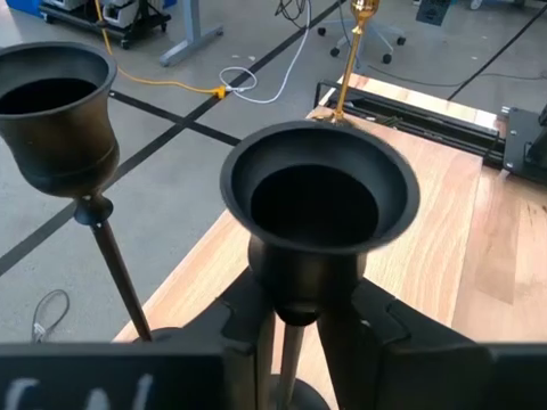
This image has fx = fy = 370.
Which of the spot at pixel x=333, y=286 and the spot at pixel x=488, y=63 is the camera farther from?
The spot at pixel x=488, y=63.
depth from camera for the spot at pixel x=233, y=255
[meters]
Approx. 0.30 metres.
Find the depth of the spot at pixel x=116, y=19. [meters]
Approx. 2.54 metres.
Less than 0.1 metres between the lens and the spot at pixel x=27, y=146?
Yes.
